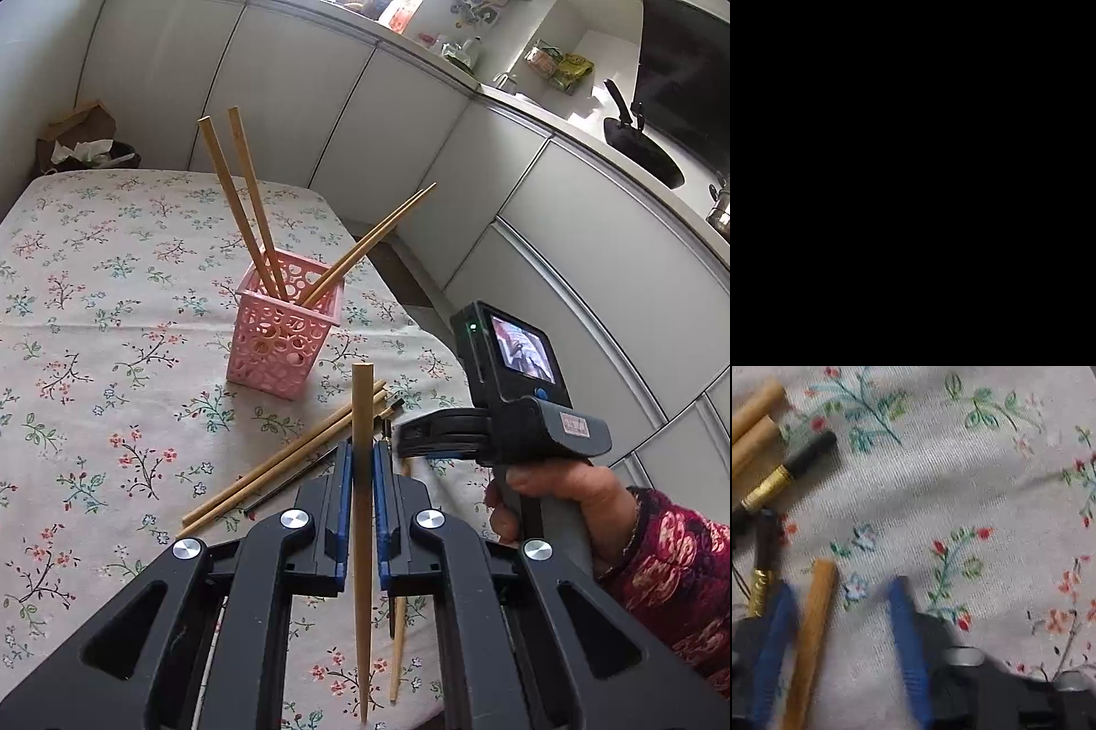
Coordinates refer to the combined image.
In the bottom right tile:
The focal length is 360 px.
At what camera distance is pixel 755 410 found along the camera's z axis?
116mm

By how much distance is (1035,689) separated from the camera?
76mm

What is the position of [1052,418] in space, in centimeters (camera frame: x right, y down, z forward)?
(6.2, -5.3, 14.1)

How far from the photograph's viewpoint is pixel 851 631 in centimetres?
12.6

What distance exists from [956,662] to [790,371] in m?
0.119

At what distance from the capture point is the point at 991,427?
0.446 ft

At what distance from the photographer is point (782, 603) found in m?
0.105

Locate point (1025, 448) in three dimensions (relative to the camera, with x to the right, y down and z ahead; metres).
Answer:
(0.046, -0.038, 0.138)

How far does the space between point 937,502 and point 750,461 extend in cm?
7.1

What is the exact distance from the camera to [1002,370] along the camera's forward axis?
13.8cm

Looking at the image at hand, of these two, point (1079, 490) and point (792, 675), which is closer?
point (792, 675)

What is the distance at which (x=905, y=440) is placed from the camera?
13.0cm

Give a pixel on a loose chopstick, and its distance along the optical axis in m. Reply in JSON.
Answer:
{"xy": [803, 659], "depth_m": 0.120}

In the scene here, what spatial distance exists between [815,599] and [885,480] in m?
0.049

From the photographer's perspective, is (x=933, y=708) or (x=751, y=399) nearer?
(x=933, y=708)

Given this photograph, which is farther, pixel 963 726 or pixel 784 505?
pixel 784 505

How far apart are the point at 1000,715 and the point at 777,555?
0.302 ft

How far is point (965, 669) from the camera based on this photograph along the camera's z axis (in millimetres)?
79
